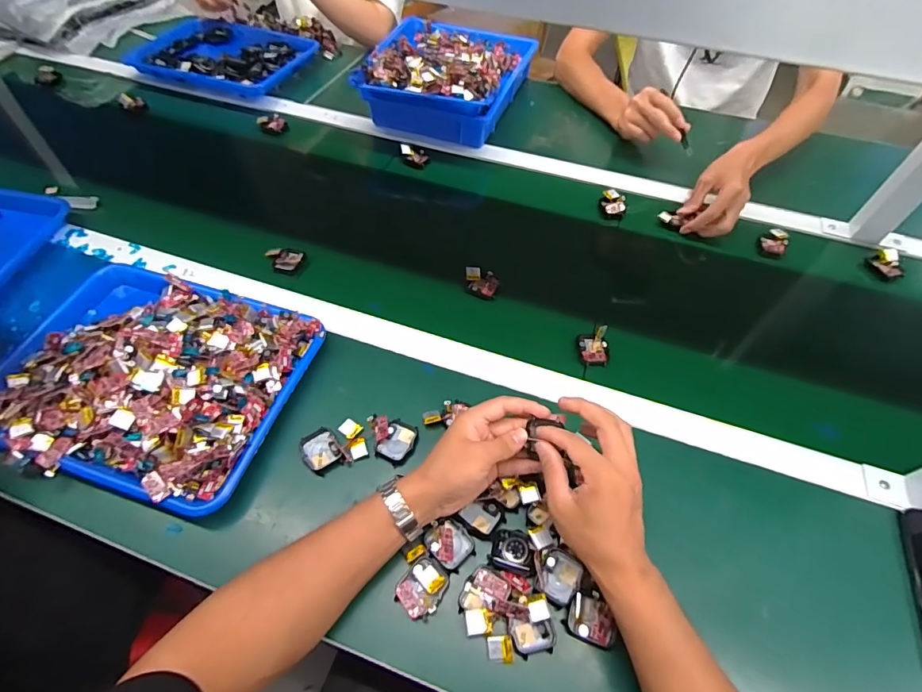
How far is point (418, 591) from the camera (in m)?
0.42
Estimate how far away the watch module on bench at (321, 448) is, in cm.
49.9
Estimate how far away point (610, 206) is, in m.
0.74
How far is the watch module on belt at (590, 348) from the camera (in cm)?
57.7
